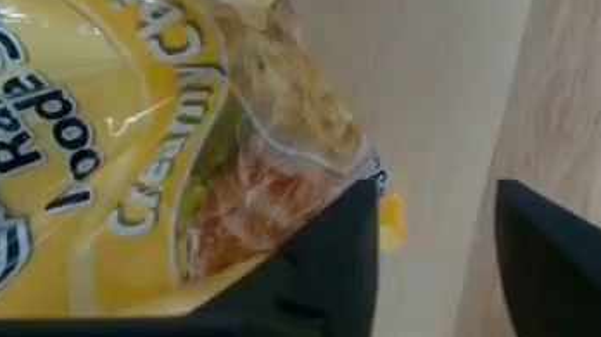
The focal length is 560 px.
shift to point the fingers at the packet at 94,132 - Left 7 centimetres, then up 2 centimetres
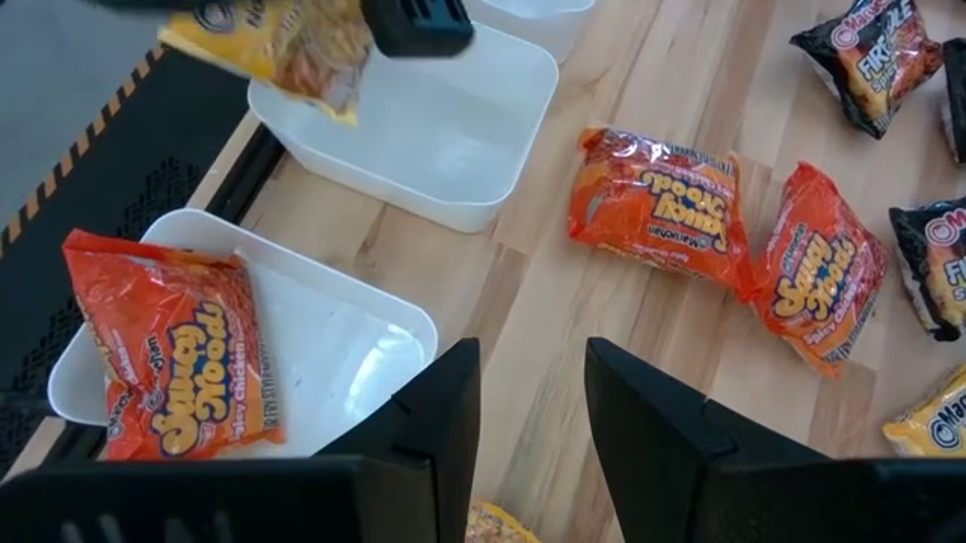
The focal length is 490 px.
shift to point the fingers at the yellow packet at 927,432 - Right 32 centimetres, then down 18 centimetres
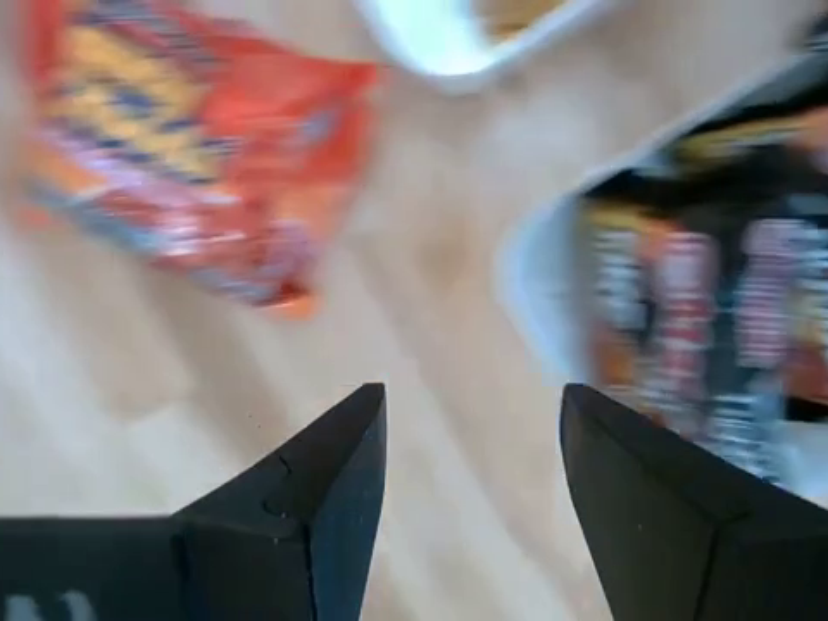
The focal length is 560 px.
shift to point the fingers at the packet at 197,140 - Left 10 centimetres, then up 4 centimetres
